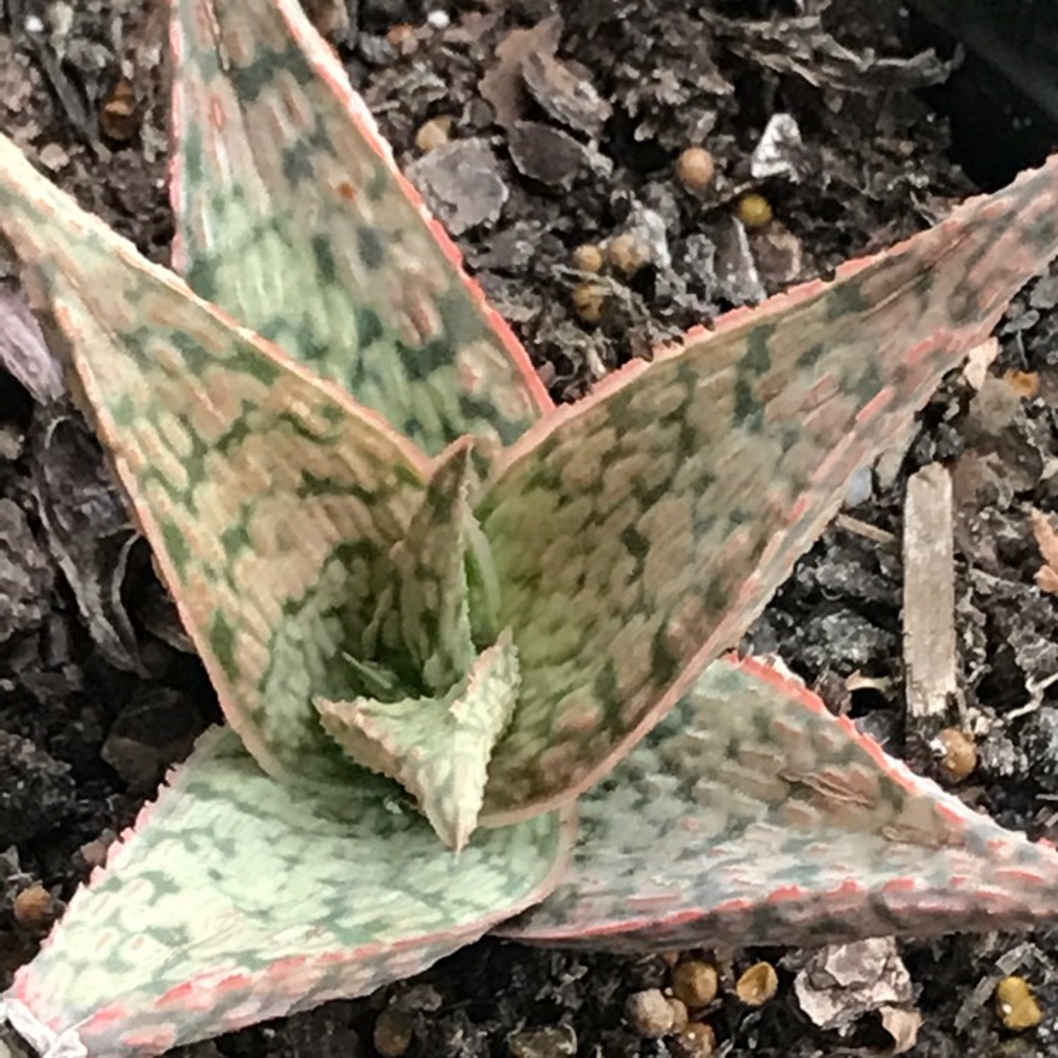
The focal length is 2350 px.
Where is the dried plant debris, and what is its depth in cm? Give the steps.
Pixel: (88, 529)
Opposite edges: (54, 414), (127, 670)
Apparent size = sqrt((127 - 54)**2 + (670 - 414)**2) = 266 px
True size ~ 2.4 cm
Distance from the camera = focal length * true size / apparent size = 2350 * 2.4 / 266 = 21.2 cm
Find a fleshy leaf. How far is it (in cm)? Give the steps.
Pixel: (432, 583)
Opposite edges: (415, 682), (457, 442)
Apparent size = sqrt((457 - 415)**2 + (682 - 442)**2) = 244 px
True size ~ 1.8 cm
Distance from the camera = focal length * true size / apparent size = 2350 * 1.8 / 244 = 17.3 cm
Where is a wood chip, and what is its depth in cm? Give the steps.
Pixel: (930, 601)
Opposite edges: (927, 739), (933, 463)
Apparent size = sqrt((933 - 927)**2 + (739 - 463)**2) = 276 px
True size ~ 2.6 cm
Distance from the camera = focal length * true size / apparent size = 2350 * 2.6 / 276 = 22.1 cm
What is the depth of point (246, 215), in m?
0.179
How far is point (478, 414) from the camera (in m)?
0.182
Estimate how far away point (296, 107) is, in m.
0.176
